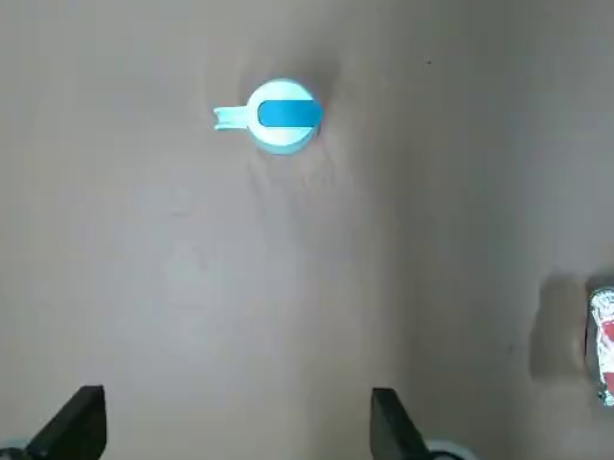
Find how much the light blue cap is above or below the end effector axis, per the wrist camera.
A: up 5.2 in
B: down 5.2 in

A: up 5.2 in

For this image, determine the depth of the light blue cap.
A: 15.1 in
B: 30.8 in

A: 15.1 in

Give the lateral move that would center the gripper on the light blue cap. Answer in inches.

Right 0.7 in

